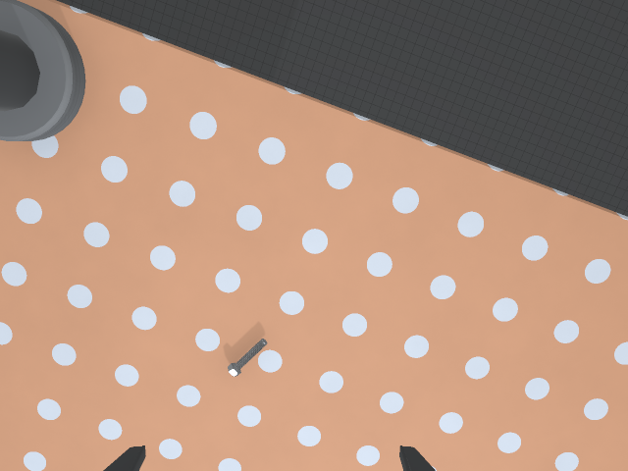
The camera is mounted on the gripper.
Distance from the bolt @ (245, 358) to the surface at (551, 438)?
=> ~9.9 inches
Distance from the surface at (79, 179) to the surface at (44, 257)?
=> ~2.6 inches
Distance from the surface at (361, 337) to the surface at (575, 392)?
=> ~6.8 inches
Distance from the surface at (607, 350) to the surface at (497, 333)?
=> ~3.4 inches
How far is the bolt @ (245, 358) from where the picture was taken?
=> ~13.9 inches
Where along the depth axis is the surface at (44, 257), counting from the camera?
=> ~13.6 inches
